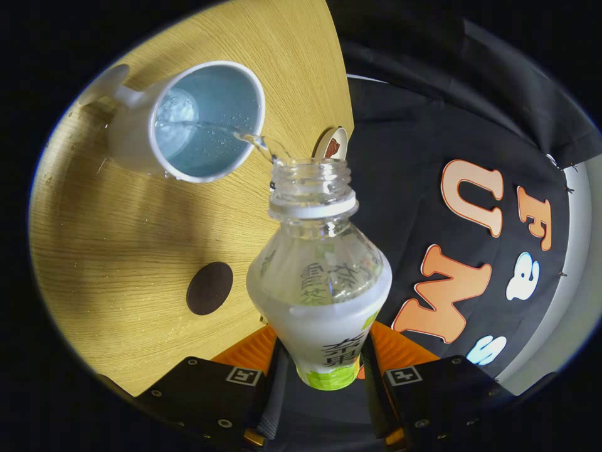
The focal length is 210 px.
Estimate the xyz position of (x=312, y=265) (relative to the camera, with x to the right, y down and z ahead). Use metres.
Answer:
(0.004, 0.016, 0.072)

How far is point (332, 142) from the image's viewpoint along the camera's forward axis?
509 mm

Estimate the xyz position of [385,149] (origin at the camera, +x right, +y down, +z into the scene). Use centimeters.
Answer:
(32.6, -35.5, 71.4)

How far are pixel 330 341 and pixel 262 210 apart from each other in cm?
35.7

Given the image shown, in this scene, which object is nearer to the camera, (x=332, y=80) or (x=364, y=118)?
(x=332, y=80)

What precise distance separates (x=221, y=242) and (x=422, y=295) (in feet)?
1.976

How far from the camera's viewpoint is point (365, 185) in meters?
0.699

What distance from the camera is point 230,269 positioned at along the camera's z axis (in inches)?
14.72

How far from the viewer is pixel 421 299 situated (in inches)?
21.12

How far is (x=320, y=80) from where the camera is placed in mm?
351

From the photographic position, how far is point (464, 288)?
1.625 feet

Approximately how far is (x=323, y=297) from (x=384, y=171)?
74.0cm

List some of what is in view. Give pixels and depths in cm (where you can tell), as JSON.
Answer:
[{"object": "white mug", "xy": [189, 122]}, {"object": "black booth cloth", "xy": [421, 144], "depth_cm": 67.2}, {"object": "dark round coaster", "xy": [209, 288], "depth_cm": 33.0}, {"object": "wooden table", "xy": [108, 251]}, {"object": "clear plastic bottle", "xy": [319, 270]}]

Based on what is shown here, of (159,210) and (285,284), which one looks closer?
(285,284)

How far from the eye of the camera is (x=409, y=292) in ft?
1.826

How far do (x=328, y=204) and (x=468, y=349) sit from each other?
2.860 feet

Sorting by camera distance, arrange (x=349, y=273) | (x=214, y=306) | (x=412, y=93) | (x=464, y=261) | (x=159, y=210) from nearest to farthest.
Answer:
1. (x=349, y=273)
2. (x=159, y=210)
3. (x=214, y=306)
4. (x=464, y=261)
5. (x=412, y=93)

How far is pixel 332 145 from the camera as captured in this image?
52.2 centimetres
